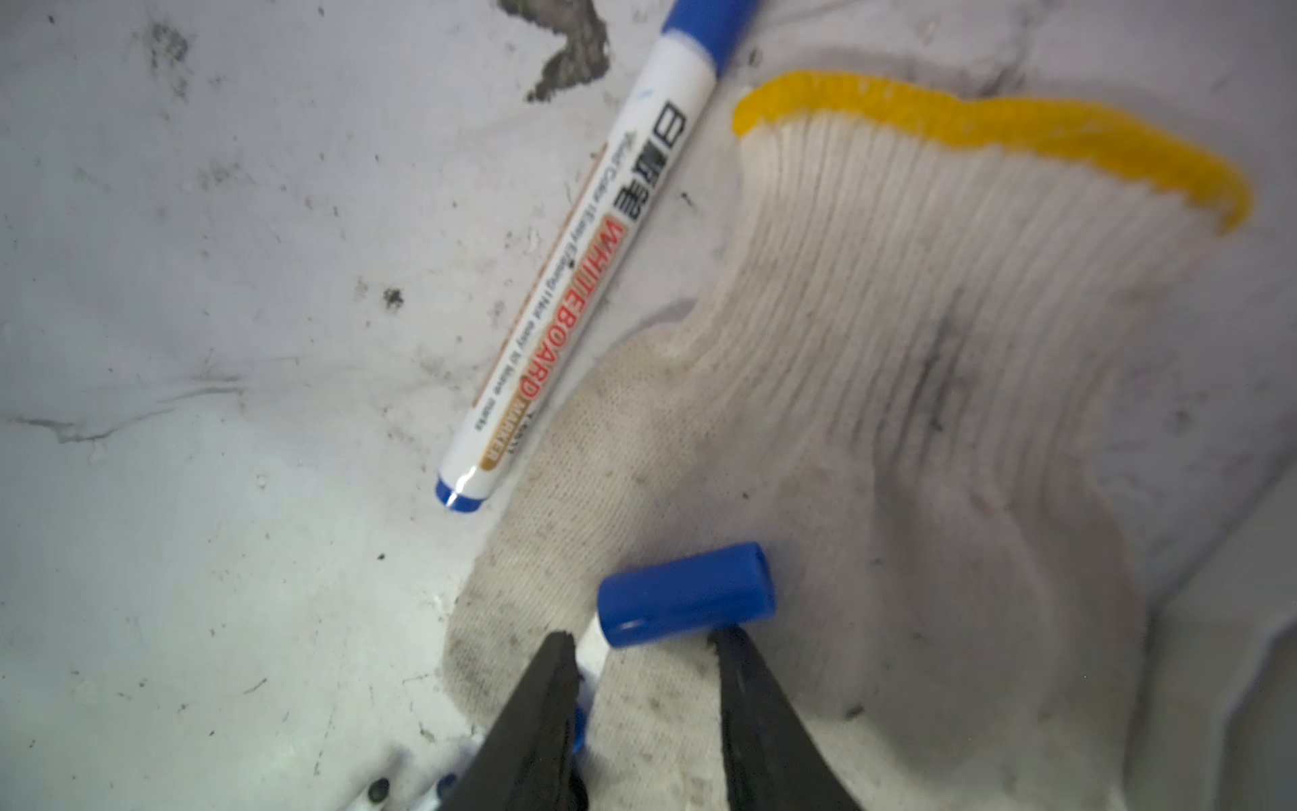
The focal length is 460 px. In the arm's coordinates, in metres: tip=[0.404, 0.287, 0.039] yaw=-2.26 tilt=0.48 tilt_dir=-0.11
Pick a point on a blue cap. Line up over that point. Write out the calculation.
Blue cap: at (687, 593)
Where the gripper would land: (635, 652)
Error right in the picture ≈ 0.011 m
Error up in the picture ≈ 0.014 m
Picture right, in the arm's axes = (cos(yaw), sin(yaw)) = (cos(-2.26), sin(-2.26)) = (-0.636, -0.772)
Picture up, in the arm's axes = (-sin(yaw), cos(yaw)) = (0.772, -0.636)
Move = error right · picture right + error up · picture up = 0.011 · (-0.636, -0.772) + 0.014 · (0.772, -0.636) = (0.004, -0.017) m
New position = tip + move = (0.404, 0.287) + (0.004, -0.017) = (0.408, 0.270) m
Length of the move = √(0.004² + (-0.017)²) = 0.017 m
Lined up already (within 0.02 m)? 0.017 < 0.02, so yes
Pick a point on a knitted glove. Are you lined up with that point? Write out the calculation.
Knitted glove: at (876, 420)
Where the gripper would land: (635, 652)
Error right in the picture ≈ 0.045 m
Error up in the picture ≈ 0.046 m
Picture right, in the arm's axes = (cos(yaw), sin(yaw)) = (cos(-2.26), sin(-2.26)) = (-0.636, -0.772)
Picture up, in the arm's axes = (-sin(yaw), cos(yaw)) = (0.772, -0.636)
Move = error right · picture right + error up · picture up = 0.045 · (-0.636, -0.772) + 0.046 · (0.772, -0.636) = (0.007, -0.064) m
New position = tip + move = (0.404, 0.287) + (0.007, -0.064) = (0.411, 0.223) m
Length of the move = √(0.007² + (-0.064)²) = 0.064 m
Lined up (within 0.02 m)? 0.064 ≥ 0.02, so no
